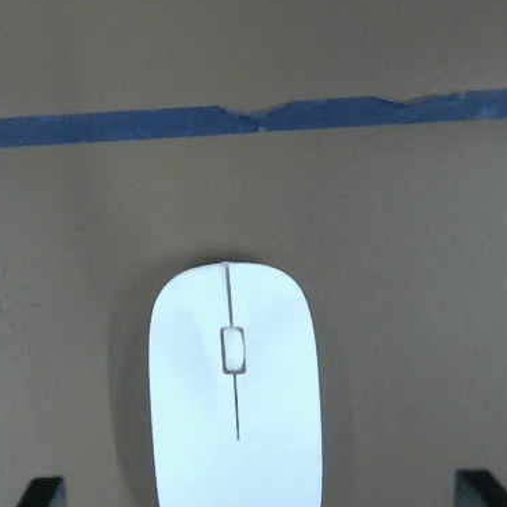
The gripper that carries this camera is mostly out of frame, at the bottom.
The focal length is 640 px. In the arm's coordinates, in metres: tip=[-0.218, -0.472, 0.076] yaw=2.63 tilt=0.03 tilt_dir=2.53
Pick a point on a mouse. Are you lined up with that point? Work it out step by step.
Mouse: at (231, 338)
Going straight down, the gripper lands at: (239, 410)
Error right in the image ≈ -0.002 m
Error up in the image ≈ 0.024 m
Image right, in the arm's axes = (cos(yaw), sin(yaw)) = (cos(2.63), sin(2.63)) = (-0.872, 0.490)
Image up, in the arm's axes = (-sin(yaw), cos(yaw)) = (-0.490, -0.872)
Move = error right × image right + error up × image up = -0.002 × (-0.872, 0.490) + 0.024 × (-0.490, -0.872) = (-0.010, -0.022) m
New position = tip + move = (-0.218, -0.472) + (-0.010, -0.022) = (-0.228, -0.494) m
Length of the move = √((-0.010)² + (-0.022)²) = 0.024 m
Lined up (within 0.02 m)? 0.024 ≥ 0.02, so no
